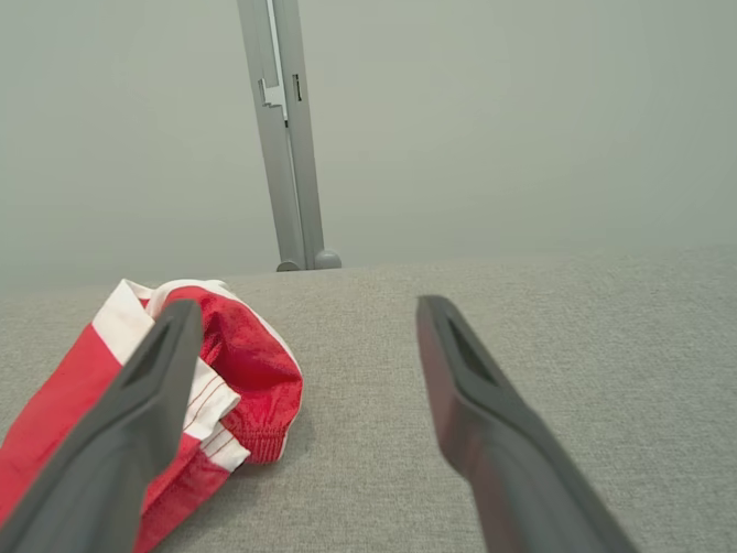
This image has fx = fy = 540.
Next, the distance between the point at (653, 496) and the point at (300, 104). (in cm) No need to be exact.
62 cm
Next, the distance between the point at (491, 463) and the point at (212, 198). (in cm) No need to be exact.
76 cm
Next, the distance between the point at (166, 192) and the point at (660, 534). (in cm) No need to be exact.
71 cm
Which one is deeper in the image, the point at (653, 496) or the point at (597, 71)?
The point at (597, 71)
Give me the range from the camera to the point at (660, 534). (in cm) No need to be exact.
24 cm
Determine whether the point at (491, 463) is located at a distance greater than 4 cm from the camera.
Yes
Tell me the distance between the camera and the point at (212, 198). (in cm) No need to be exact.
78 cm
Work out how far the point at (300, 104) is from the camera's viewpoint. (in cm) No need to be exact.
74 cm
